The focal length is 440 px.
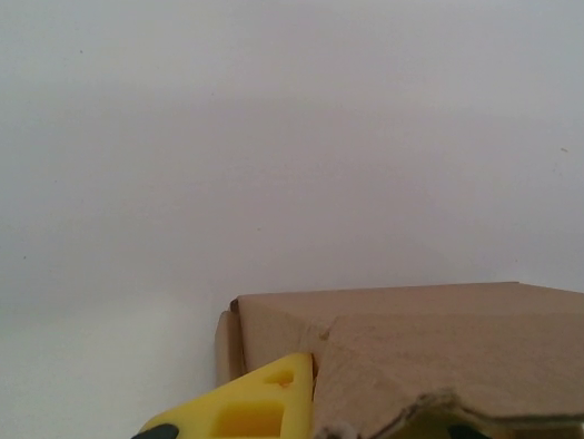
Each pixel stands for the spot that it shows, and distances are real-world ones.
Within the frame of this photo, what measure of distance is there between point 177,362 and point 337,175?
0.130m

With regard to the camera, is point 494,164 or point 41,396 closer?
point 41,396

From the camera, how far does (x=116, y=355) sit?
0.623ft

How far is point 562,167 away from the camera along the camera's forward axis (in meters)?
0.308

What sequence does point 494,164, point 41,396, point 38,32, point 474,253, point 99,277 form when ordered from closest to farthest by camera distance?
point 41,396 → point 99,277 → point 38,32 → point 474,253 → point 494,164

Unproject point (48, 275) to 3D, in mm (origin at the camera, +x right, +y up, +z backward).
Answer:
(-106, -24, -193)

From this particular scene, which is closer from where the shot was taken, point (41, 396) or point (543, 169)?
point (41, 396)

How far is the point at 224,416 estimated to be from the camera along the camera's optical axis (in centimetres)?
7.1

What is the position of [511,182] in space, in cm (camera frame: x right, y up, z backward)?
(14.9, 2.5, -28.9)

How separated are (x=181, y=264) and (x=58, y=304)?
0.054 m

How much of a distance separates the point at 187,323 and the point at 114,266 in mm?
42

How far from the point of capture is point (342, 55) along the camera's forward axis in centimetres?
28.4

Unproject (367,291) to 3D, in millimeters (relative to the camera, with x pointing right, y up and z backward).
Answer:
(39, -37, -224)

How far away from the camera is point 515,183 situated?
11.39 inches

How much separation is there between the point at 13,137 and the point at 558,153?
0.344 meters

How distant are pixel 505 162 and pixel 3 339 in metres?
0.300

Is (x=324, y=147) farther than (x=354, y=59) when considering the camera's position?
No

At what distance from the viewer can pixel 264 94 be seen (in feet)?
0.841

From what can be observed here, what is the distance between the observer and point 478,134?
295 mm

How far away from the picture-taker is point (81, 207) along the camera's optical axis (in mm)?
207

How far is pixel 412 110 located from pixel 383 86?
0.025m

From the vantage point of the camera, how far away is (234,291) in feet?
0.700

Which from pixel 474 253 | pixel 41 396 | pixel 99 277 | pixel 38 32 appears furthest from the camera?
pixel 474 253
